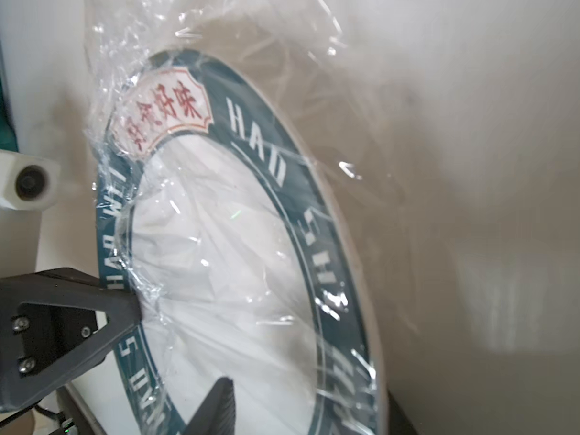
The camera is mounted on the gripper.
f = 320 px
Is the fingertip distance to the plastic wrap @ (246,203) shorter than 0.92 in?
Options: Yes | No
Answer: No
